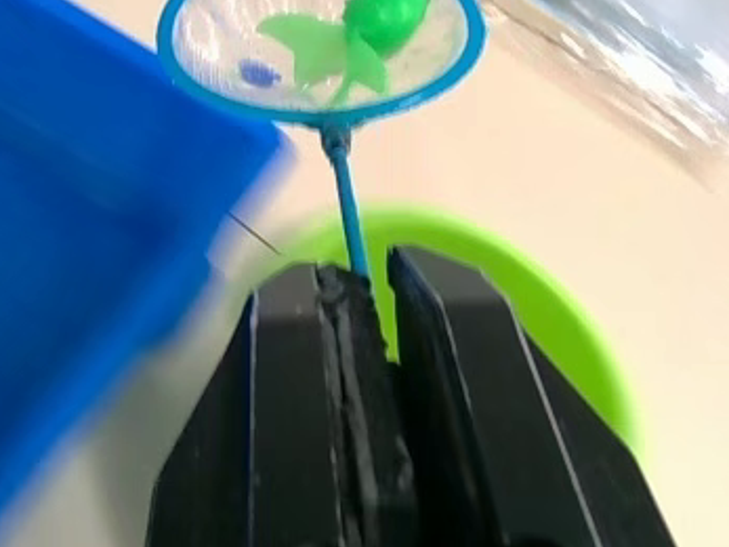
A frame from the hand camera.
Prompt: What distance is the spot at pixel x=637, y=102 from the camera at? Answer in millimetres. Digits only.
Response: 537

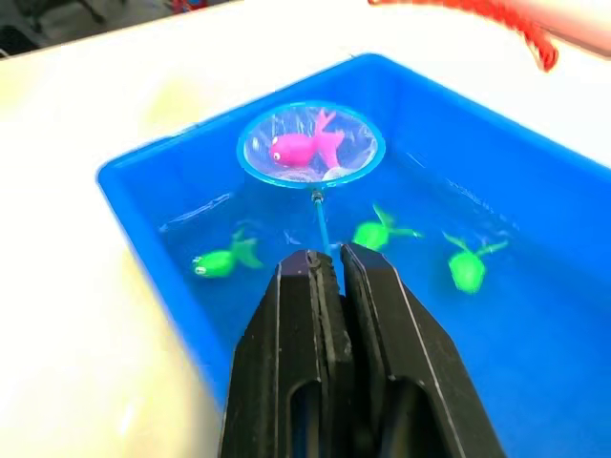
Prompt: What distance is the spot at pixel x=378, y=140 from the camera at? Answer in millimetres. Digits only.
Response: 189

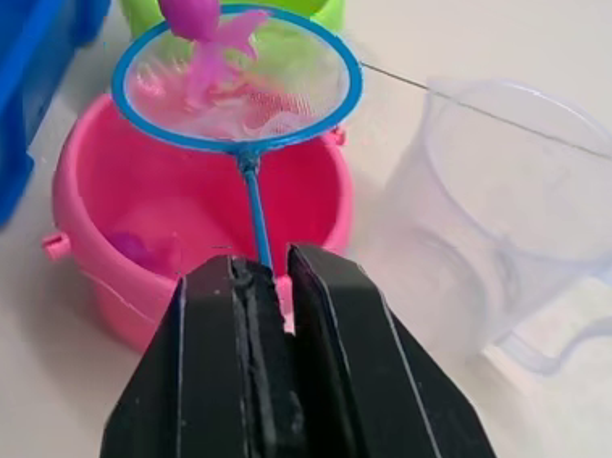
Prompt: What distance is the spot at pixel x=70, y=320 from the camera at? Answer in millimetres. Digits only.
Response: 266

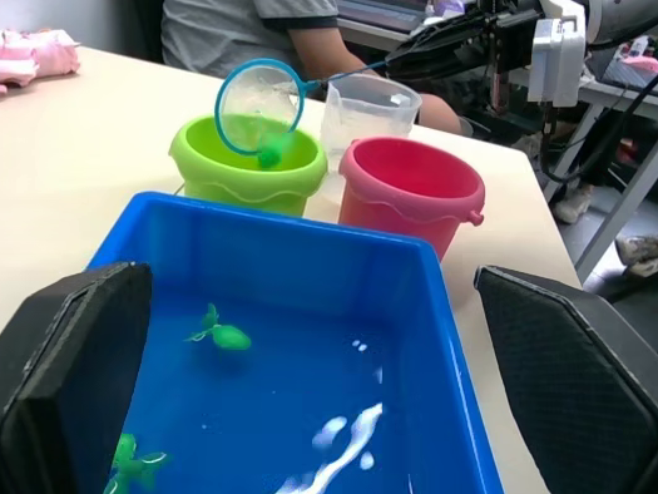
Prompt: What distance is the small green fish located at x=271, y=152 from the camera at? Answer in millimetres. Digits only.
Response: 374

